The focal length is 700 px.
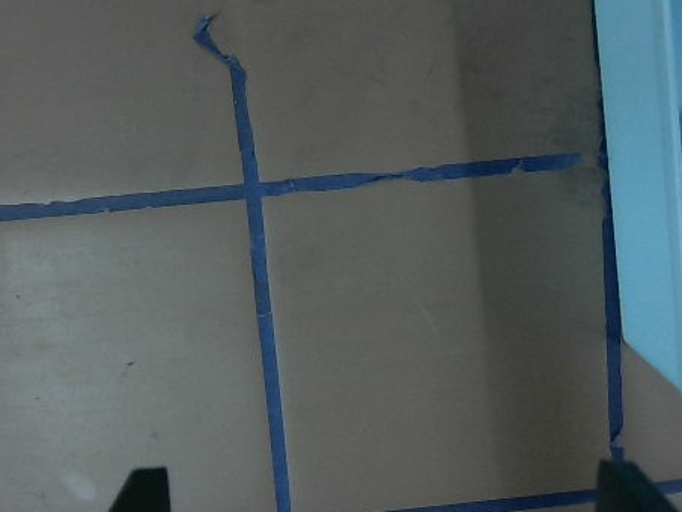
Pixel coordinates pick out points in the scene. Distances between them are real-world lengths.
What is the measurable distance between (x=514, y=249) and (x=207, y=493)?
272mm

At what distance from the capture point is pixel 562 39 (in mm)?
452

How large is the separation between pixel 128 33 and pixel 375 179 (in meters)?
0.185

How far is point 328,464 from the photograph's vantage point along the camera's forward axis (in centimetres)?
49.5

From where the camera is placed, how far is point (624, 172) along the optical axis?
44.2 centimetres

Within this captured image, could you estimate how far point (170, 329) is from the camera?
473mm

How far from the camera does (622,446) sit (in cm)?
50.4

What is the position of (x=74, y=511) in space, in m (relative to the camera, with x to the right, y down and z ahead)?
(-0.186, 0.178, 0.492)

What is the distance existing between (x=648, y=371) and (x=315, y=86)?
11.98 inches

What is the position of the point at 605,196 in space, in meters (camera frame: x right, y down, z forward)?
(0.179, -0.040, 0.472)

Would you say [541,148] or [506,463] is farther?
[506,463]

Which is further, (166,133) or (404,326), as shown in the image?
(404,326)

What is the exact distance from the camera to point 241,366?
1.574ft

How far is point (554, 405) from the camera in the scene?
0.496 meters

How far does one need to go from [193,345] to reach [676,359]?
30.1 cm

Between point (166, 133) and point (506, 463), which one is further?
point (506, 463)

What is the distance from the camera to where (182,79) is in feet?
1.460

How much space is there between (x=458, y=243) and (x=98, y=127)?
0.820 feet

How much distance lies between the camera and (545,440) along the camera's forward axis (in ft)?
1.640

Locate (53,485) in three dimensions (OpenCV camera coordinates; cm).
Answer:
(-20.0, 15.9, 48.8)

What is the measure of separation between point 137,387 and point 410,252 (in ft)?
0.681
